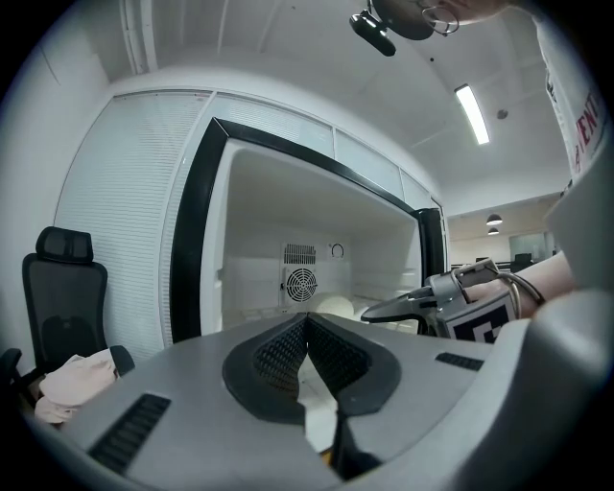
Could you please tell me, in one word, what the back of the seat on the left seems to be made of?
Mesh.
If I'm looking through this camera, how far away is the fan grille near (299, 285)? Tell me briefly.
I'd say 13.2 inches.
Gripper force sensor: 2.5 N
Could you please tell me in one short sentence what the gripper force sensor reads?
The gripper force sensor reads 2.5 N.
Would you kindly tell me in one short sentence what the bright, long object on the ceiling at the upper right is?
It is a ceiling light.
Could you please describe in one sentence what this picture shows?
A wide-angle view from a gripper shows the open, white interior of an appliance with a round fan grille at the back, in a room with an office chair to the left and a person's hand holding a device on the right.
